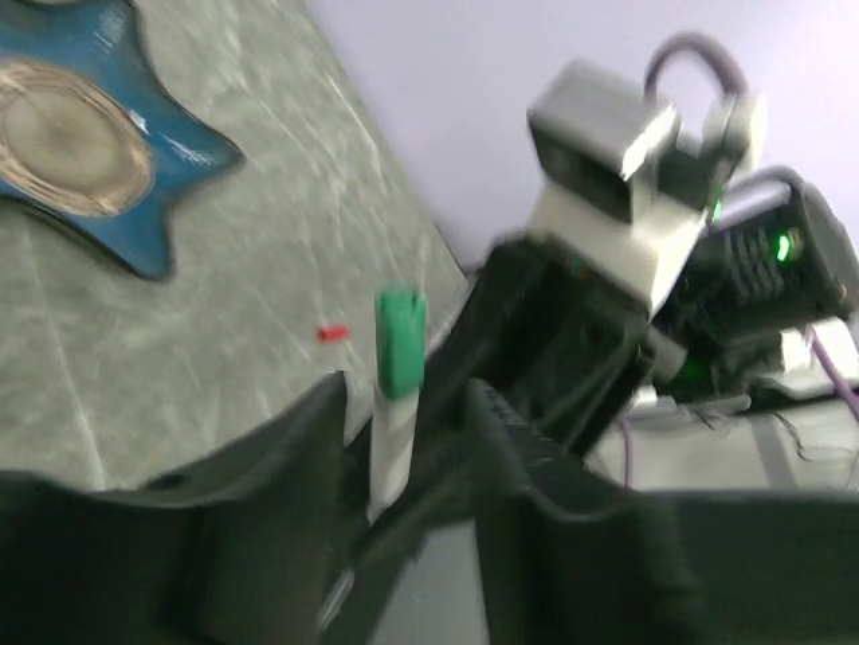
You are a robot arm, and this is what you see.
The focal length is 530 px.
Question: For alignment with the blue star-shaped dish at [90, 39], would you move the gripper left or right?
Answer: Left

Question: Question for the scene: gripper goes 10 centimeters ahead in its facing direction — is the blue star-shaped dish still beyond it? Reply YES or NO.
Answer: YES

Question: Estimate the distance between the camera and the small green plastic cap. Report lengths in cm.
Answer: About 12.5 centimeters

